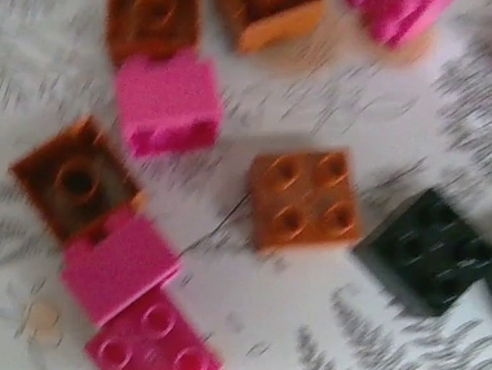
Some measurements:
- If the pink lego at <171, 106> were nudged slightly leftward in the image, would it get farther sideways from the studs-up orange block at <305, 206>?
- Yes.
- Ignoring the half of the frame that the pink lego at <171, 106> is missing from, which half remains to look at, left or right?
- Left.
